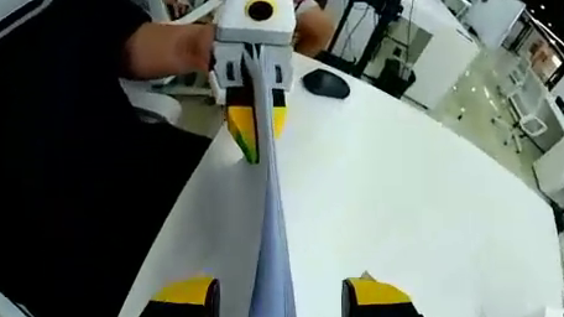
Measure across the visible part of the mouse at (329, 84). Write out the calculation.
Physical size: about 10.1 cm
Edges: (304, 76), (350, 92)
Size in pixels = sqrt((350 - 304)^2 + (92 - 76)^2) = 49 px
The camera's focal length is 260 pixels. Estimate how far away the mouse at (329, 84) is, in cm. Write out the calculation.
Depth = focal length * physical size / size in pixels = 260 * 10.1 / 49 = 53.6 cm
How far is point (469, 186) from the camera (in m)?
0.49
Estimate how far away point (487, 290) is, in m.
0.35
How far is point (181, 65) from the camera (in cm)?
33.0
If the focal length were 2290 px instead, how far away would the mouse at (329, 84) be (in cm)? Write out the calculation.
Depth = focal length * physical size / size in pixels = 2290 * 10.1 / 49 = 472.0 cm
